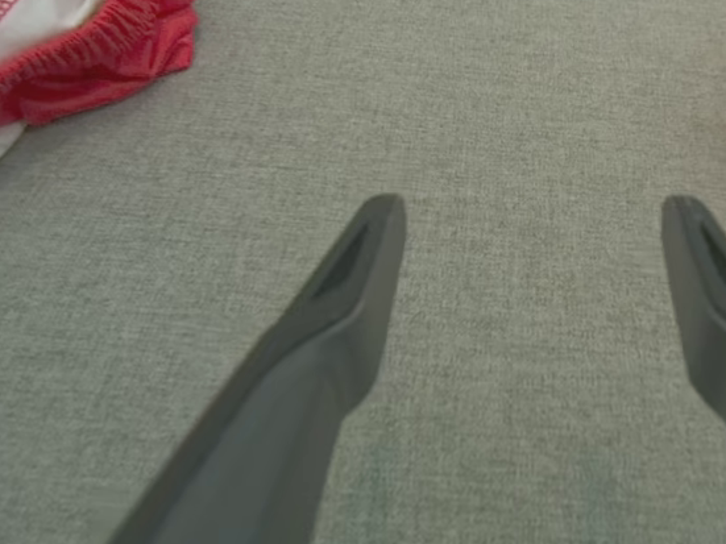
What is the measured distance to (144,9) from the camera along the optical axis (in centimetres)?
20.8

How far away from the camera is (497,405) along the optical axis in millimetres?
153

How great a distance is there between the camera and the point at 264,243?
185 mm

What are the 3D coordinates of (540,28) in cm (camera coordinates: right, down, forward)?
(6.8, -9.5, 23.4)

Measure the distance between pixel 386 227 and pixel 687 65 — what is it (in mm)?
180

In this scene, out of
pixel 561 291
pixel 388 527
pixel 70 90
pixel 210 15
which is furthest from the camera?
pixel 210 15

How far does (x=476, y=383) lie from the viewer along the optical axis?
6.16 inches

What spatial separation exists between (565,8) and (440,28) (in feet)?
0.179

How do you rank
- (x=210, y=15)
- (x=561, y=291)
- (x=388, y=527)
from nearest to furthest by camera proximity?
(x=388, y=527)
(x=561, y=291)
(x=210, y=15)

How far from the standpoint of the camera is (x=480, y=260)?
0.571 ft

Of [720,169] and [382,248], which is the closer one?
[382,248]

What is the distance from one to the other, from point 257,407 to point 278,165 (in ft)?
0.443

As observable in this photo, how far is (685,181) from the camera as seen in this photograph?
0.182 metres

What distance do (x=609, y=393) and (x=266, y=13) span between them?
190 mm

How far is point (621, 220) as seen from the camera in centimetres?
17.6

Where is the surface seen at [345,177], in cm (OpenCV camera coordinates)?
(-0.5, -2.8, 19.6)

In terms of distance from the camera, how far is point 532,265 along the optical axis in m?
0.171

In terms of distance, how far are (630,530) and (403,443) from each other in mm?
53

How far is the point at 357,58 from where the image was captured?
229mm

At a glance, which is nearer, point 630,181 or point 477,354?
point 477,354

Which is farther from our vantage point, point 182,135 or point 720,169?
point 182,135

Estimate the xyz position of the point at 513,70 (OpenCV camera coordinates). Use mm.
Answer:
(53, -72, 220)

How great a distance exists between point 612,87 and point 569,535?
0.147m
